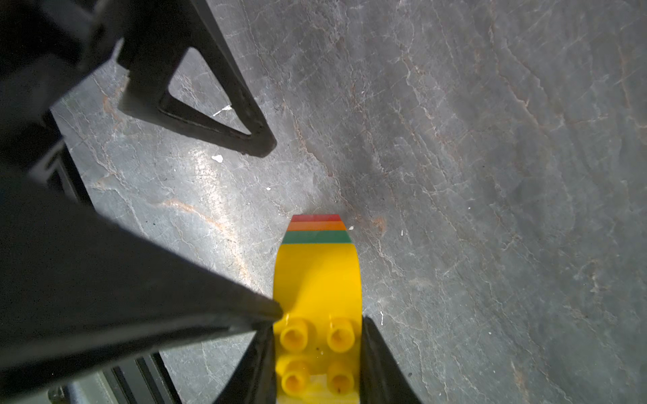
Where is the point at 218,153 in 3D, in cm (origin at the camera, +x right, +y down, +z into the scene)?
(-9.6, -4.4, 22.0)

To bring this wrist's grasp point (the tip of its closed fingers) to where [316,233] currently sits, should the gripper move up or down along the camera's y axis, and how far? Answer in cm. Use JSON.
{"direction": "up", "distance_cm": 3.6}

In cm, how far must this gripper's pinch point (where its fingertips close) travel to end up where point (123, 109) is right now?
13.8

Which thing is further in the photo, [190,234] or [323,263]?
[190,234]

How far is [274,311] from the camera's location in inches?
2.89

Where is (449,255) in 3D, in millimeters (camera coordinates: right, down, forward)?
(139, 52, 238)

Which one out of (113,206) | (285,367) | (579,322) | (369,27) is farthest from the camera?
(579,322)

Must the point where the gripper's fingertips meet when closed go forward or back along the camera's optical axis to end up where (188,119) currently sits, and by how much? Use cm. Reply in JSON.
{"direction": "forward", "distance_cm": 2.8}

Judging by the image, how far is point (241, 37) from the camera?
0.675ft

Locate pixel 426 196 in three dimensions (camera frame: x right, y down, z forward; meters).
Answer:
(0.111, -0.005, 0.229)

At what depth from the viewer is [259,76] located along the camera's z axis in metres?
0.211

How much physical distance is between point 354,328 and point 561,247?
29.0 centimetres

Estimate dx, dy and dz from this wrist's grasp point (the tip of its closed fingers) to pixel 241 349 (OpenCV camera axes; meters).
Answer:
(-0.085, 0.102, 0.155)

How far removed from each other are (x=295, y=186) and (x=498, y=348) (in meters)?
0.283

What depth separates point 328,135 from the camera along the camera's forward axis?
0.219 metres

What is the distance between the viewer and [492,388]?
26.1 centimetres

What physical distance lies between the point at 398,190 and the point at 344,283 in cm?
16.6

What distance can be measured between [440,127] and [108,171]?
0.327 m

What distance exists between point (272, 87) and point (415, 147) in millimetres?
148

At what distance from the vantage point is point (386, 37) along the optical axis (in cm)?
20.7

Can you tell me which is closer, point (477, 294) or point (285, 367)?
point (285, 367)

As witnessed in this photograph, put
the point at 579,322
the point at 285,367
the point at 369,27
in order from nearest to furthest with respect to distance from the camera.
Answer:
the point at 285,367
the point at 369,27
the point at 579,322

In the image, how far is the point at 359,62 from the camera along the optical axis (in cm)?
21.0

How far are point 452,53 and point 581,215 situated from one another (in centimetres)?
20.6

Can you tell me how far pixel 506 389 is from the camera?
26.1 cm

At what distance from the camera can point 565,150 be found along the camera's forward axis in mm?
223

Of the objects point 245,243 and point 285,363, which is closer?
point 285,363
